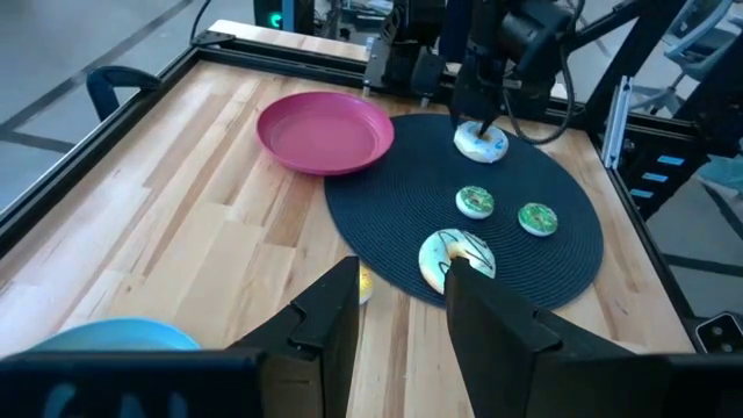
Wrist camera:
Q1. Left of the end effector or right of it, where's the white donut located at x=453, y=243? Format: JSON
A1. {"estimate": "right"}

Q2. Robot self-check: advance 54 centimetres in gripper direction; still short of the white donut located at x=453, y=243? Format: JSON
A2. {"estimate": false}

